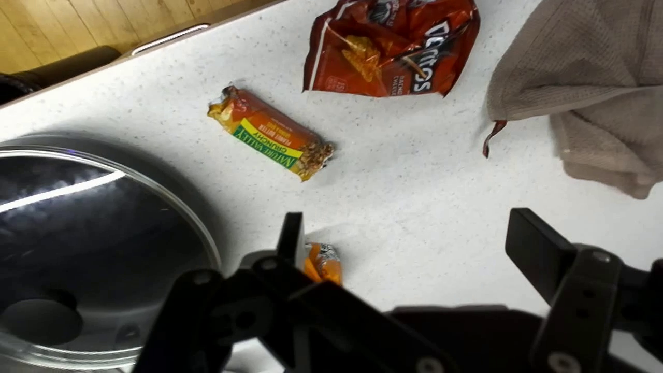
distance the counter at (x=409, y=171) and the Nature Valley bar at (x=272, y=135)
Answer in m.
0.164 meters
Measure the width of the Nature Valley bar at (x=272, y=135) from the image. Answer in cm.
4.3 centimeters
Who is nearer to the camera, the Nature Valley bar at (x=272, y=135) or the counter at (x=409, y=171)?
the Nature Valley bar
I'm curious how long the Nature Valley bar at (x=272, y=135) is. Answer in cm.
11.7 centimeters
